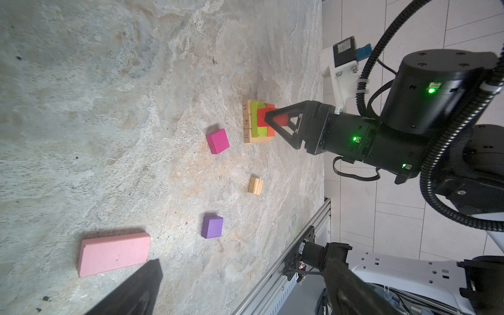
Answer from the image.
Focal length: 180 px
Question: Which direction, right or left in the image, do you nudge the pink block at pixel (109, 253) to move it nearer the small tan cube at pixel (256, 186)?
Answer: right

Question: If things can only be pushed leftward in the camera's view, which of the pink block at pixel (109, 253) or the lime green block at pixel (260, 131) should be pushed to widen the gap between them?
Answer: the pink block

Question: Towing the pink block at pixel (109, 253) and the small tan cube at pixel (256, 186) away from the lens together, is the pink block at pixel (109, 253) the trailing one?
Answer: yes

